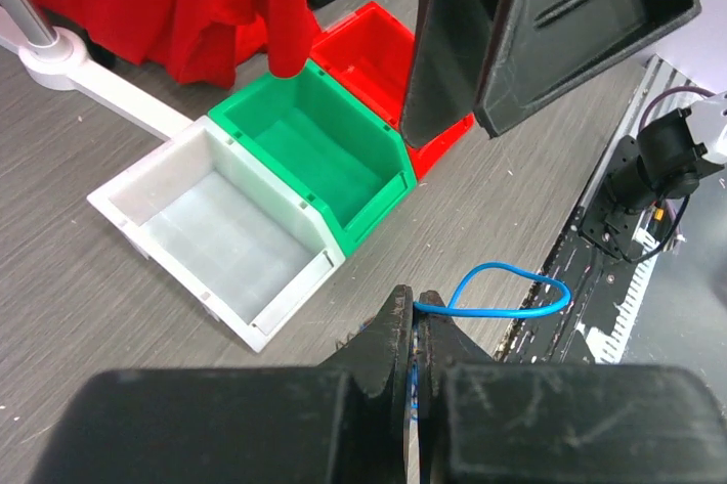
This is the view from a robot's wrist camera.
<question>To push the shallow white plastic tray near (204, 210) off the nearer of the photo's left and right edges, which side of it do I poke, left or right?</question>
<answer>right</answer>
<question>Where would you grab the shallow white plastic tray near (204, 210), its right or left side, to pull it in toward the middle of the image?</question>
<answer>right</answer>
